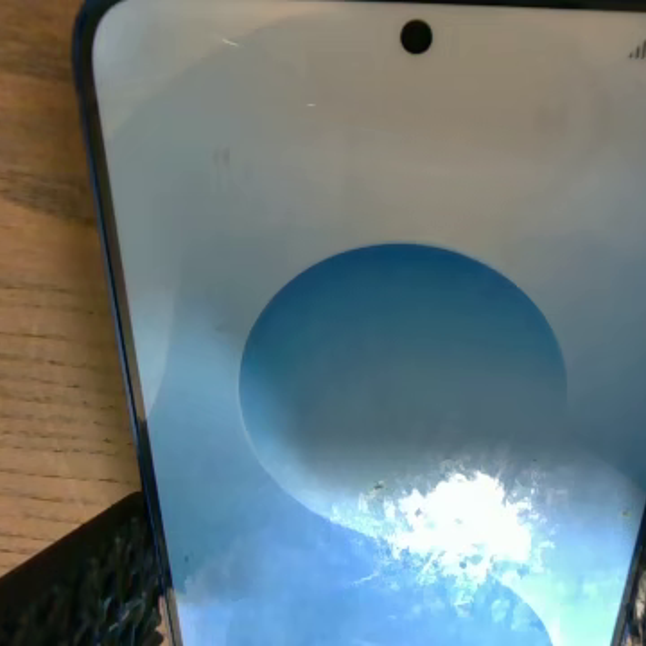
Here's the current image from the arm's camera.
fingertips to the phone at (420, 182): 58 millimetres
